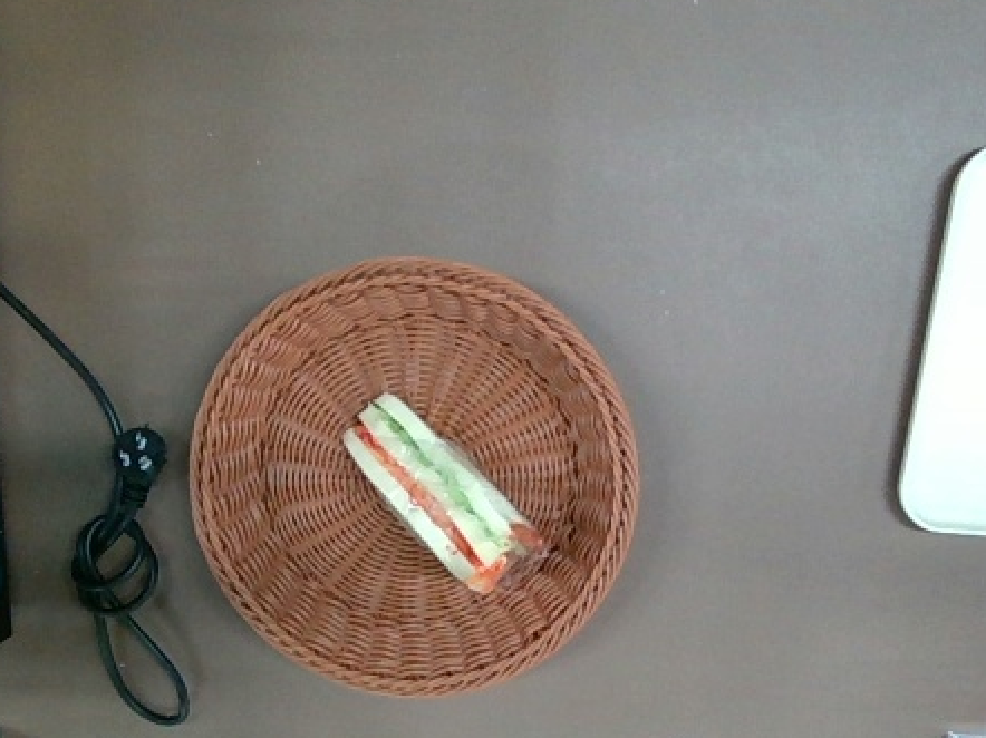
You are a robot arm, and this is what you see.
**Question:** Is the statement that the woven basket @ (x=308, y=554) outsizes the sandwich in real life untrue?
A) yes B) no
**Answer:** B

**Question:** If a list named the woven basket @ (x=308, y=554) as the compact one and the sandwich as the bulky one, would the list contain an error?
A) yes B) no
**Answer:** A

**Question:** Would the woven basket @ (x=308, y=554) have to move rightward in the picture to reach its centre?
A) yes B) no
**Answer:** A

